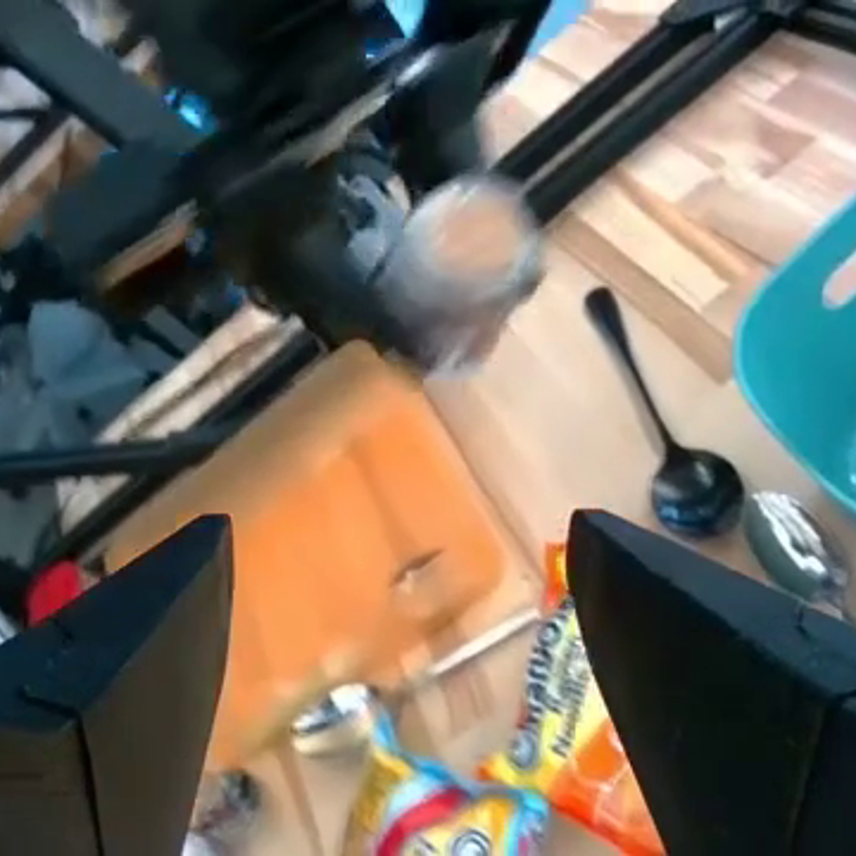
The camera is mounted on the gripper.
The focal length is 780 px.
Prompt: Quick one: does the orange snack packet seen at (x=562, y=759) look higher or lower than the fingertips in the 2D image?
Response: lower

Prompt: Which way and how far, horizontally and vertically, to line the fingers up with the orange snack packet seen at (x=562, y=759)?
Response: right by 8.4 cm and down by 19.8 cm

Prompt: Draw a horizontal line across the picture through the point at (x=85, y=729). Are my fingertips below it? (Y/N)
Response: N

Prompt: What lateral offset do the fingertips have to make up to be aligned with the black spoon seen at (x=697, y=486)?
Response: right by 16.6 cm

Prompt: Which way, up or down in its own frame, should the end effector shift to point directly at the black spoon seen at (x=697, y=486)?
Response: down

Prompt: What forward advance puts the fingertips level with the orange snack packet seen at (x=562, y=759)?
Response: 16.5 cm

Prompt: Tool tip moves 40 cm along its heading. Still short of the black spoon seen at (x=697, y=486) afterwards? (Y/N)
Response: N

